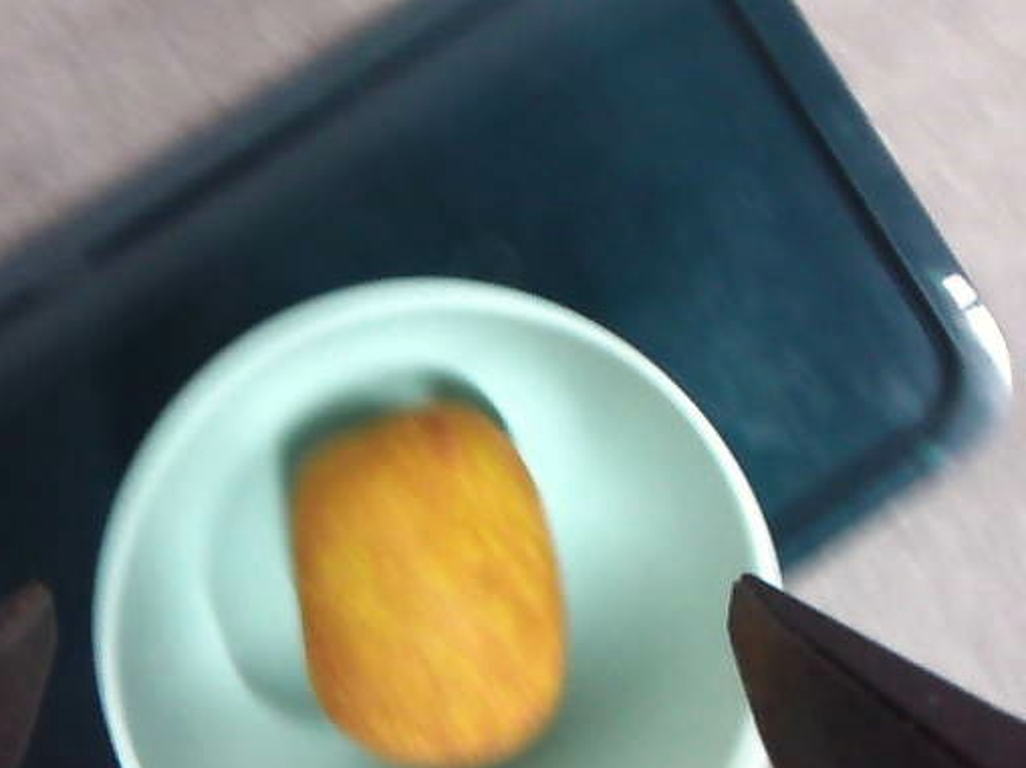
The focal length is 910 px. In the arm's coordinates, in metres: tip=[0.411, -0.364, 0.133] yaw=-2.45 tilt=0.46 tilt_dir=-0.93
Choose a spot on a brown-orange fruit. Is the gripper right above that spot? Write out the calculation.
Brown-orange fruit: pixel (428, 587)
Where the gripper would land: (394, 566)
Offset right in the picture ≈ 0.007 m
Offset up in the picture ≈ -0.004 m
Picture right, in the arm's axes = (cos(yaw), sin(yaw)) = (cos(-2.45), sin(-2.45)) = (-0.770, -0.638)
Picture up, in the arm's axes = (-sin(yaw), cos(yaw)) = (0.638, -0.770)
Move = offset right * picture right + offset up * picture up = 0.007 * (-0.770, -0.638) + (-0.004) * (0.638, -0.770) = (-0.008, -0.001) m
New position = tip + move = (0.411, -0.364) + (-0.008, -0.001) = (0.403, -0.365) m
Distance to move = sqrt((-0.008)^2 + (-0.001)^2) = 0.008 m
Lined up (within 0.02 m)? 0.008 < 0.02, so yes
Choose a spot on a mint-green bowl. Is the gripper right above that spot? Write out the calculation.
Mint-green bowl: pixel (652, 458)
Where the gripper would land: (394, 566)
Offset right in the picture ≈ 0.052 m
Offset up in the picture ≈ 0.021 m
Picture right, in the arm's axes = (cos(yaw), sin(yaw)) = (cos(-2.45), sin(-2.45)) = (-0.770, -0.638)
Picture up, in the arm's axes = (-sin(yaw), cos(yaw)) = (0.638, -0.770)
Move = offset right * picture right + offset up * picture up = 0.052 * (-0.770, -0.638) + 0.021 * (0.638, -0.770) = (-0.027, -0.049) m
New position = tip + move = (0.411, -0.364) + (-0.027, -0.049) = (0.384, -0.413) m
Distance to move = sqrt((-0.027)^2 + (-0.049)^2) = 0.056 m
Lined up (within 0.02 m)? 0.056 >= 0.02, so no
